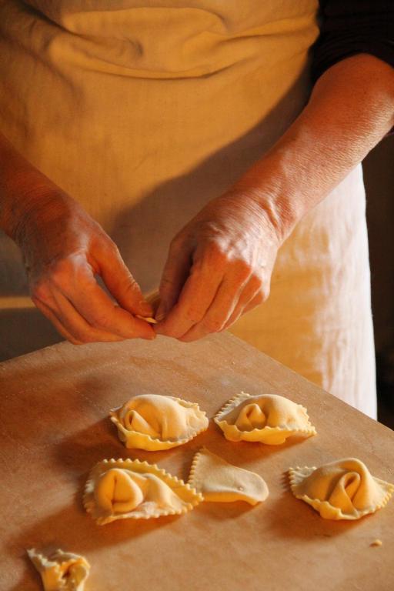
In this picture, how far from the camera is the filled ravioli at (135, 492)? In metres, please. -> I'd say 0.814 metres.
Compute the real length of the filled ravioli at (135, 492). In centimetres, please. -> My estimate is 7.2 centimetres.
